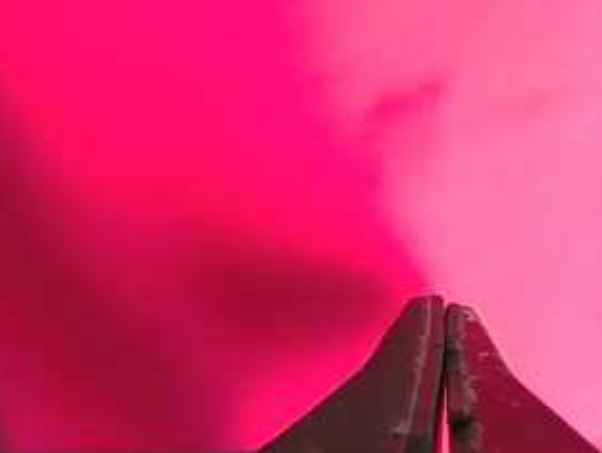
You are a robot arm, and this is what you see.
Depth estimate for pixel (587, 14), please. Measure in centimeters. About 18.3 cm
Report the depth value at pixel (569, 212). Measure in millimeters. About 199 mm
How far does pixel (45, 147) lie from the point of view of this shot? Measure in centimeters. About 12.4 cm
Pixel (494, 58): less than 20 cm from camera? Yes
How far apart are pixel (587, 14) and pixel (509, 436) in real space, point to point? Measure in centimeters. About 12.4 cm
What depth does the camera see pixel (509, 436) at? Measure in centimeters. About 8.8 cm
